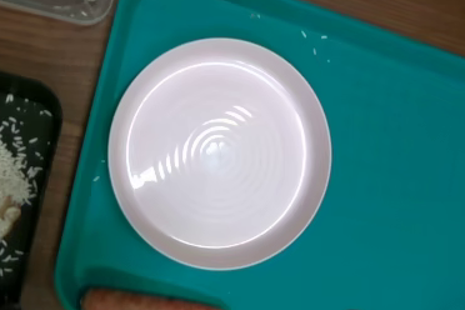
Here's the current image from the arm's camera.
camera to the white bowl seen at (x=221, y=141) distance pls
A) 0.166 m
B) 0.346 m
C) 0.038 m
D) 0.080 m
B
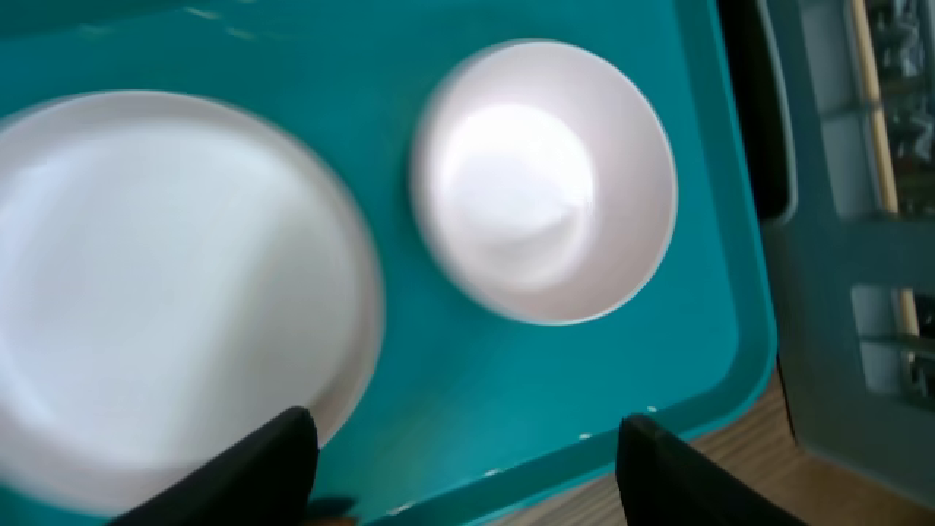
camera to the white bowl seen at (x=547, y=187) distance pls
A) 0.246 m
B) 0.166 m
A
